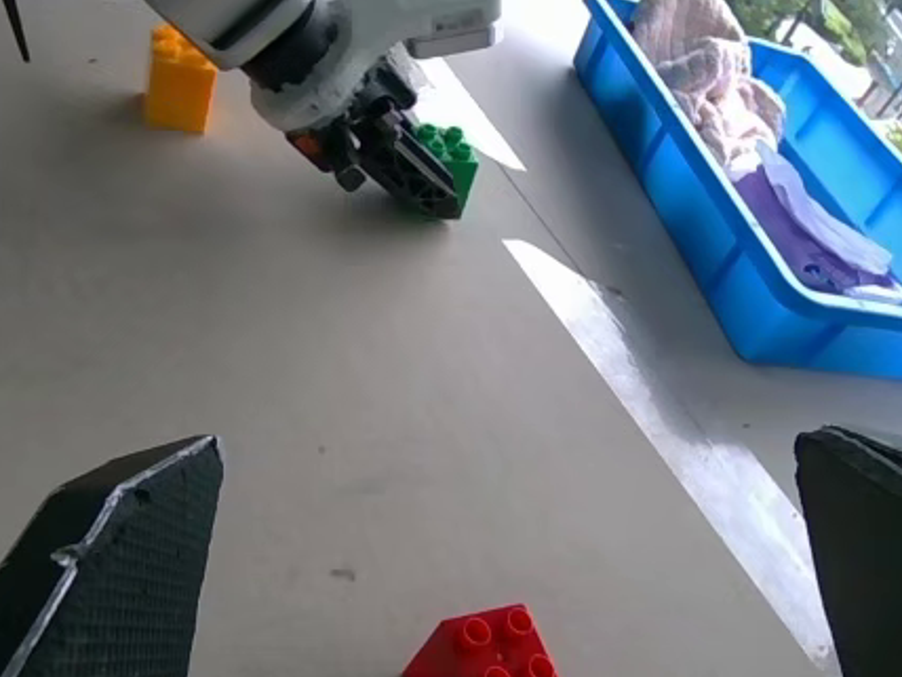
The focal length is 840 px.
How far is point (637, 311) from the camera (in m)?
0.454
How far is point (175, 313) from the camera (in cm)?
33.4
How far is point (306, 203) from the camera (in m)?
0.410
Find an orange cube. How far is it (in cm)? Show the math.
Pixel: (180, 79)
Opposite edges: (148, 75), (215, 83)
Apparent span = sqrt((215 - 148)^2 + (83 - 75)^2) = 67 px
Real span ≈ 3.0 cm
Depth = focal length * real span / apparent span = 840 * 3.0 / 67 = 37.6 cm
